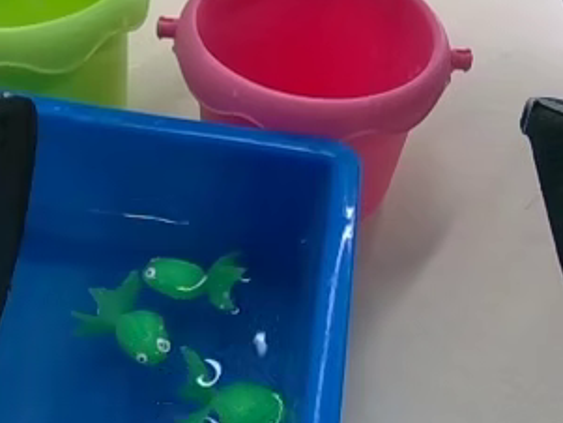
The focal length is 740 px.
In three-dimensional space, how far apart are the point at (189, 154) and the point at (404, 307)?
about 11.3 cm
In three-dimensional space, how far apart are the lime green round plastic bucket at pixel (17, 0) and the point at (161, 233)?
about 16.1 cm
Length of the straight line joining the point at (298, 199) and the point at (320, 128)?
about 2.9 cm
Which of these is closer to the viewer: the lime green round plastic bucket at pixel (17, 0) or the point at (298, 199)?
the point at (298, 199)
